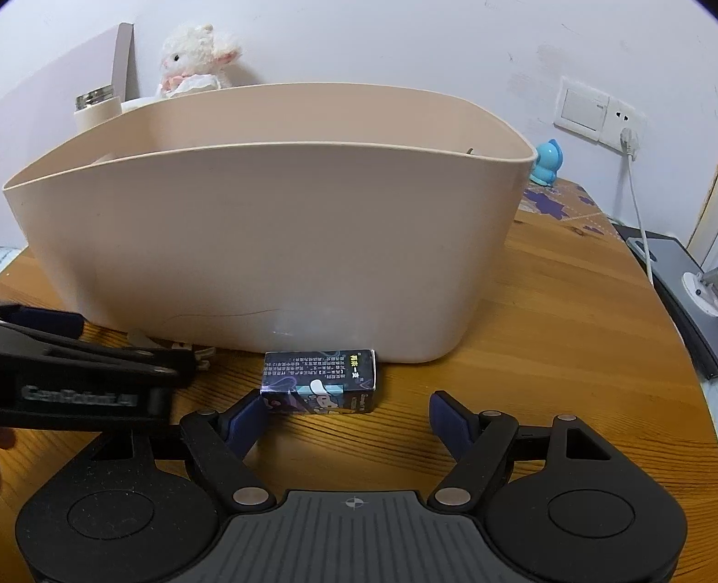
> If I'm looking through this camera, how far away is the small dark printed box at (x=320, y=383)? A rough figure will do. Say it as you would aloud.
fourteen centimetres
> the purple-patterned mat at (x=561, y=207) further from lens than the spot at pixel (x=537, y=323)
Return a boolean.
true
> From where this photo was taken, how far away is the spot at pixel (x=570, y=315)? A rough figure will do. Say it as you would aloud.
twenty-two centimetres
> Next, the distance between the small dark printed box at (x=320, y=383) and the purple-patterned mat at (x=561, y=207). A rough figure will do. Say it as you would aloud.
forty-one centimetres
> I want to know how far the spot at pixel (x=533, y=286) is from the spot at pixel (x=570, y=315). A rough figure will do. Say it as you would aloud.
four centimetres
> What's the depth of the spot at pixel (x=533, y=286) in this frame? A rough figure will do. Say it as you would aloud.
twenty-five centimetres
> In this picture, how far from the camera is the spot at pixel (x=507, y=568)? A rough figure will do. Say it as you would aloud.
three centimetres
